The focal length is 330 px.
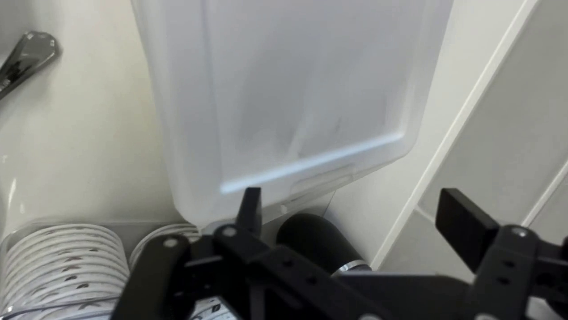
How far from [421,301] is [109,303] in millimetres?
225

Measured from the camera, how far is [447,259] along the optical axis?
0.365 meters

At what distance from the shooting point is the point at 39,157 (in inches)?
9.99

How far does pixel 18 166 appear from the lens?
24.9cm

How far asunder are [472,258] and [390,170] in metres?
0.290

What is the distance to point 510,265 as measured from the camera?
0.089 meters

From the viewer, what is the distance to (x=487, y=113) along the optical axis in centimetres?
35.1

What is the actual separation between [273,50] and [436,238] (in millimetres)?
312

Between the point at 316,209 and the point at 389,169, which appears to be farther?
the point at 316,209

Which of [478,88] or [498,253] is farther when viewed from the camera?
[478,88]

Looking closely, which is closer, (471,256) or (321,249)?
(471,256)

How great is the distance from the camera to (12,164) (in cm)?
24.7

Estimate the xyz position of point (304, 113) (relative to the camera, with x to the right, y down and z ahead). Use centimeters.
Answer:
(1.2, -2.7, 18.8)

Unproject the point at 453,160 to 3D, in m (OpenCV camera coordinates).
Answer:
(0.193, 0.001, 0.373)

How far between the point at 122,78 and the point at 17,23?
68 millimetres

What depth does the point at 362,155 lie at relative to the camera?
0.229 meters

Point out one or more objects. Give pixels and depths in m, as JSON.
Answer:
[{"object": "black bottle", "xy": [318, 243], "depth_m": 0.404}, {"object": "lid", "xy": [311, 88], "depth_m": 0.184}]

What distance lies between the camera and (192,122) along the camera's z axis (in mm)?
152
